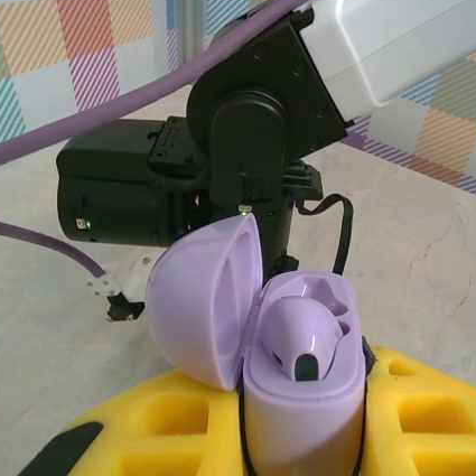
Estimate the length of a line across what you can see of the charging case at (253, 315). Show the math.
Actual size ≈ 4.4 cm
Opposite edges: (189, 234), (358, 446)
Apparent size = √((358 - 189)² + (446 - 234)²) = 271 px
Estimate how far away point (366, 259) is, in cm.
51.0
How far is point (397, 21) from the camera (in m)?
0.179
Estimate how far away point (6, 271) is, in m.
0.423
